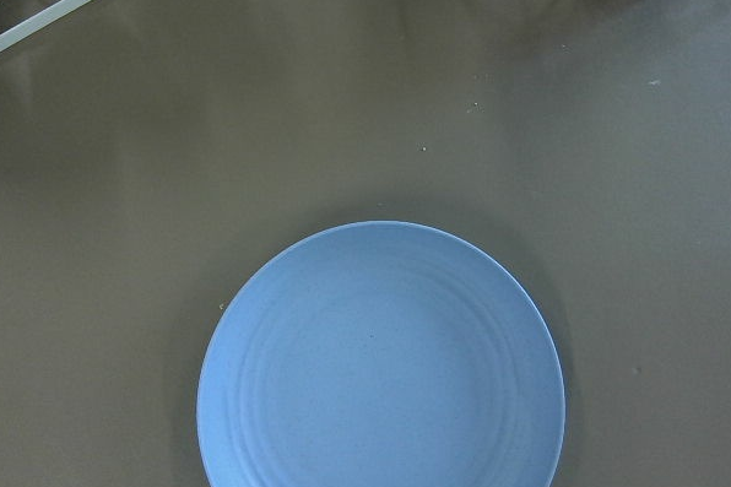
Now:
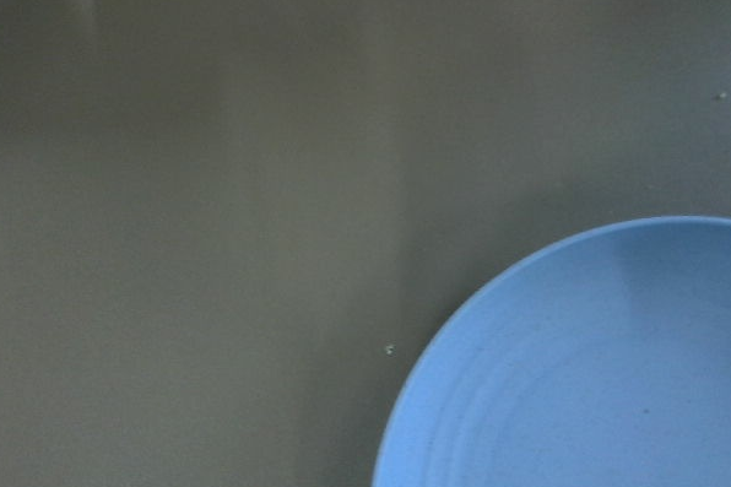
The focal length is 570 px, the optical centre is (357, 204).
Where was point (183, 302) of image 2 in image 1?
[89, 280]
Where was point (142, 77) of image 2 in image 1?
[64, 138]
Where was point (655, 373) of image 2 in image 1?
[380, 315]
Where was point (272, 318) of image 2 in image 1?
[148, 289]
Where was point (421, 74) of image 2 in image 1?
[243, 136]
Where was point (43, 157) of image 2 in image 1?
out of view
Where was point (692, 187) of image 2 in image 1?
[405, 204]
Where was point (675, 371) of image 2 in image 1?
[391, 313]
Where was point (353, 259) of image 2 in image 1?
[200, 251]
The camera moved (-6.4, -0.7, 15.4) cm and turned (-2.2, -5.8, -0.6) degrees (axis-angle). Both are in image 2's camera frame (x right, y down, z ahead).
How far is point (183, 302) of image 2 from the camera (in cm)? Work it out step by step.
Match in image 1: (89, 280)
Lens distortion: small
Corrected for the turn = (89, 280) rotated by (2.2, 5.8, 0.6) degrees = (157, 253)
Disparity in y = 253 − 302 = -49 px
Pixels from centre = 253 − 204 = 49 px
Depth = (focal length × move down − pixels from centre × move ahead) / disparity = (570 × (-0.7) − 49 × 15.4) / (-49) = (-399 − 754.6) / (-49) = -1153.6 / (-49) = 23.5 cm
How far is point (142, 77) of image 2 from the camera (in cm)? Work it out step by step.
Match in image 1: (64, 138)
Lens distortion: small
Corrected for the turn = (64, 138) rotated by (2.2, 5.8, 0.6) degrees = (133, 117)
Disparity in y = 117 − 77 = 40 px
Pixels from centre = 117 − 204 = -87 px
Depth = (focal length × move down − pixels from centre × move ahead) / disparity = (570 × (-0.7) − (-87) × 15.4) / 40 = (-399 − (-1339.8)) / 40 = 940.8 / 40 = 23.5 cm
